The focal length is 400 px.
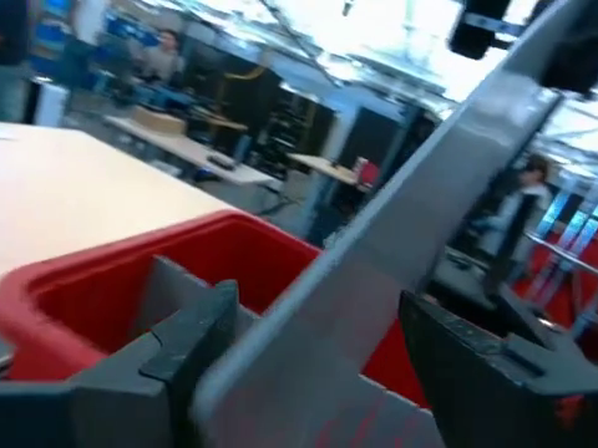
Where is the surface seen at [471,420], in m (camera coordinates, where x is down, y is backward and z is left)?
(0.035, -0.072, -0.030)

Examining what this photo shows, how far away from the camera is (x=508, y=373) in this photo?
0.204ft

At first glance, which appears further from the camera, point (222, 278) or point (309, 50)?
point (309, 50)

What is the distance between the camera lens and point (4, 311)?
23.7cm

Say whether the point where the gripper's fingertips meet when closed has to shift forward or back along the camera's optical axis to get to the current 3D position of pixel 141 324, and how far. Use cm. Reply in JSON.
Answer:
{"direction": "forward", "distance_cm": 31.4}

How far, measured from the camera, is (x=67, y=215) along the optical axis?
2.436 ft

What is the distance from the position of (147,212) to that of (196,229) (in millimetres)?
495

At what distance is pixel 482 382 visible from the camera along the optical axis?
0.068 m

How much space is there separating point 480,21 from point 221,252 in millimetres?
411

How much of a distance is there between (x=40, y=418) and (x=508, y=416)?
6.3 centimetres

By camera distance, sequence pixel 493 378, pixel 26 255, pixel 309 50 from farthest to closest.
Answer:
pixel 309 50 → pixel 26 255 → pixel 493 378

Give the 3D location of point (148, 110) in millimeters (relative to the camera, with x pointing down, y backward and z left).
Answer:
(-773, -2680, 1020)

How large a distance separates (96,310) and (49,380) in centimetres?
11.9

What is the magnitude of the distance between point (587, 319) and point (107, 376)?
2.268m

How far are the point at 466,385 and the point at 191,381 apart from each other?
0.049m

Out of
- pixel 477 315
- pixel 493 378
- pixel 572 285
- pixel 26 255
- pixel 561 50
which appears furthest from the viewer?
pixel 572 285

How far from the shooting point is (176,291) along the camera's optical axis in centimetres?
40.7

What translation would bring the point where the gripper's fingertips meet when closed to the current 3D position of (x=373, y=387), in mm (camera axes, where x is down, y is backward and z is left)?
(127, -253, -61)

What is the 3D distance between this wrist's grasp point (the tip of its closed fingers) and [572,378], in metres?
0.061

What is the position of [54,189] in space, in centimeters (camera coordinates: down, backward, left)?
(-7.4, -83.2, 52.4)

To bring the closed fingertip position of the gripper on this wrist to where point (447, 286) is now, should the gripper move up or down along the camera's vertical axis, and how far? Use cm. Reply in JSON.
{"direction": "down", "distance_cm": 14.8}

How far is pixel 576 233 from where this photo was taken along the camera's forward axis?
7.488 feet

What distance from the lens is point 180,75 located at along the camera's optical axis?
3956 mm

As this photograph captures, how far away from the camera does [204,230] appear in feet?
1.679

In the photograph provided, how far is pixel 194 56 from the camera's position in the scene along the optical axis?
397.0cm

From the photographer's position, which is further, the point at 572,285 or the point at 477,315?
the point at 572,285
